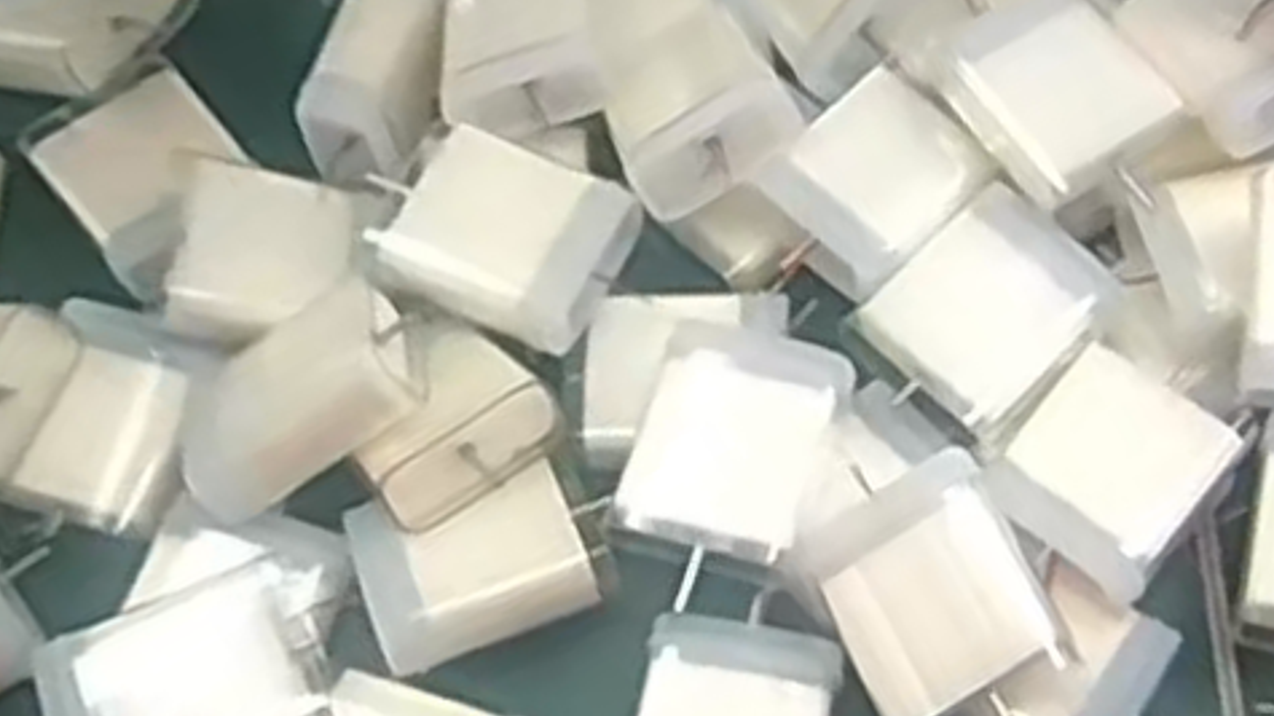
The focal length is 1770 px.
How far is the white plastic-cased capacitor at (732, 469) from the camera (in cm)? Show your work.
Opposite edges: (782, 337), (692, 569)
True size: about 5.4 cm
Size in the image = sqrt((782 - 692)^2 + (569 - 337)^2) = 249 px
Depth = focal length * true size / size in the image = 1770 * 5.4 / 249 = 38.4 cm
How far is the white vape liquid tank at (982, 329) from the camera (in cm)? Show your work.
Opposite edges: (1064, 232), (914, 389)
True size: about 4.9 cm
Size in the image = sqrt((1064 - 914)^2 + (389 - 232)^2) = 217 px
Depth = focal length * true size / size in the image = 1770 * 4.9 / 217 = 40.0 cm
